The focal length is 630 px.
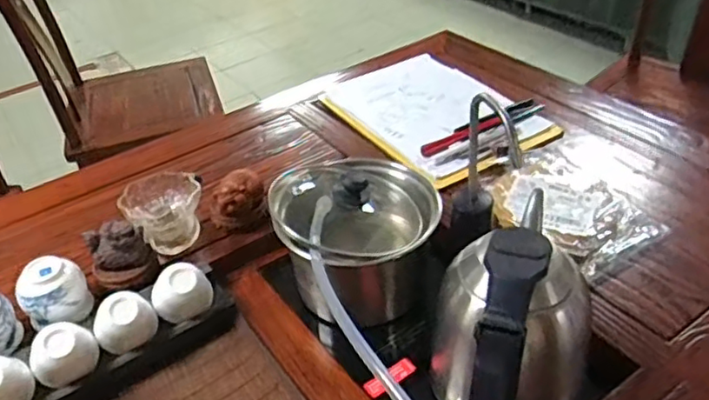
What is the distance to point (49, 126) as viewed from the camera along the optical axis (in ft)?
6.569

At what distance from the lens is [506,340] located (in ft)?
1.551

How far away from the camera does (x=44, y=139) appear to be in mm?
2018

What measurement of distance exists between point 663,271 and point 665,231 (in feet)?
0.228

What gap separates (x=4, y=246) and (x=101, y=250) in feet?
0.549

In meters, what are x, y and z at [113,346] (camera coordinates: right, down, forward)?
(-0.246, 0.149, 0.640)

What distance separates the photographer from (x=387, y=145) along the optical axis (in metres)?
0.897

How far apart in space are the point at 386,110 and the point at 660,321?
50.4 cm

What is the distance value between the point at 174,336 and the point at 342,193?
0.234 metres

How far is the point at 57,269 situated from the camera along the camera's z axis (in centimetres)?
66.1

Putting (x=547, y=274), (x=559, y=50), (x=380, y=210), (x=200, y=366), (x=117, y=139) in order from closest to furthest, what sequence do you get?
1. (x=547, y=274)
2. (x=200, y=366)
3. (x=380, y=210)
4. (x=117, y=139)
5. (x=559, y=50)

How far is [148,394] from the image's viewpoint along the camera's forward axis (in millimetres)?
638

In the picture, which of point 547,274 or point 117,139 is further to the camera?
point 117,139

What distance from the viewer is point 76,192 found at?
85.5 cm

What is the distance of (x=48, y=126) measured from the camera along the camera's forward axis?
200.1 cm

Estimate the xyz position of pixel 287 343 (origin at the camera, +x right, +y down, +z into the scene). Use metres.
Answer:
(-0.071, 0.152, 0.664)

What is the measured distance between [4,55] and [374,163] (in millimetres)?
2193

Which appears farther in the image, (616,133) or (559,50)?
(559,50)

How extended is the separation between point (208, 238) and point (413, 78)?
448 millimetres

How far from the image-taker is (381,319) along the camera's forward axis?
0.718 metres

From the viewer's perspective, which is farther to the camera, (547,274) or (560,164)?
(560,164)

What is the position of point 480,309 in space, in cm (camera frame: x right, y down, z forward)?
(10.1, 8.8, 50.5)

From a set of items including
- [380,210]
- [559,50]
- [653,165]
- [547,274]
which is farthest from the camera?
[559,50]
